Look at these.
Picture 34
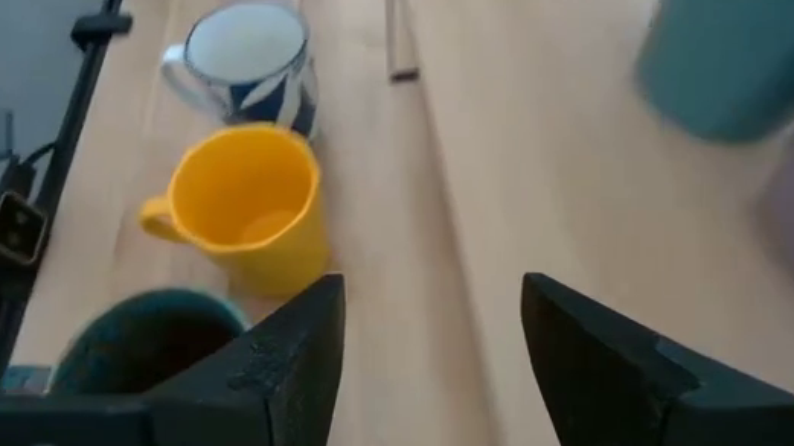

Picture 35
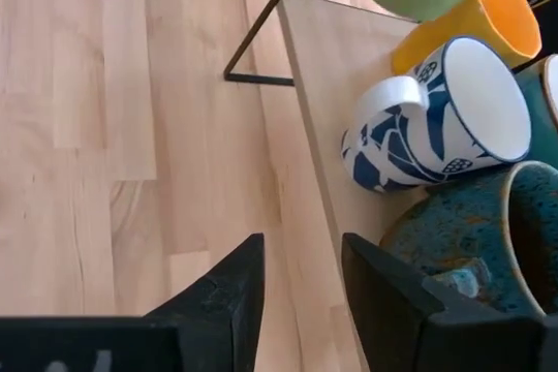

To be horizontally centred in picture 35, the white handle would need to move left.
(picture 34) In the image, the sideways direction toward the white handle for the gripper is left.
